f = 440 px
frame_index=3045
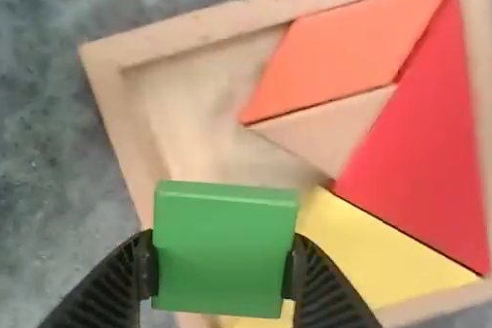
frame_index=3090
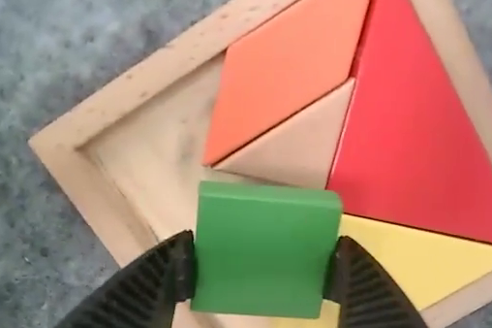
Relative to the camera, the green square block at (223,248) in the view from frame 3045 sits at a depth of 0.118 meters.
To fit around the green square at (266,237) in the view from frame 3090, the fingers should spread 0.036 meters.
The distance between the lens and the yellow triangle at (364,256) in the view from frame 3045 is 0.154 meters.
